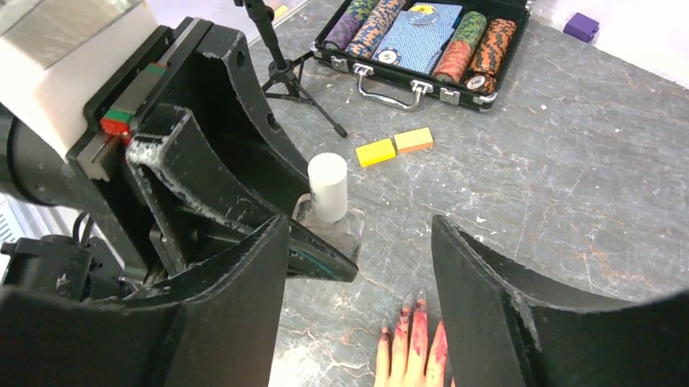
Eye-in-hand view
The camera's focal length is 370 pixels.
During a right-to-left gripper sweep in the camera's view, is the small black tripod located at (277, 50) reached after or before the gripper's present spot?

After.

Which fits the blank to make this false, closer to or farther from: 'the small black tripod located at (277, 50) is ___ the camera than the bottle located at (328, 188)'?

Closer to.

